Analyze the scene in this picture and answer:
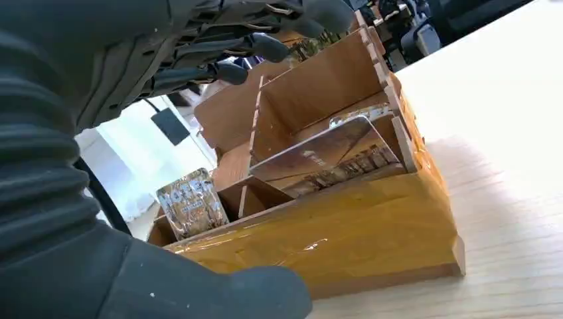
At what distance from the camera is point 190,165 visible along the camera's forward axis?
0.617 metres

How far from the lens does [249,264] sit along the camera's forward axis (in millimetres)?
181

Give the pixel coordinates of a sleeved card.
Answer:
(191, 203)

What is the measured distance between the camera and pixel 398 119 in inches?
5.58
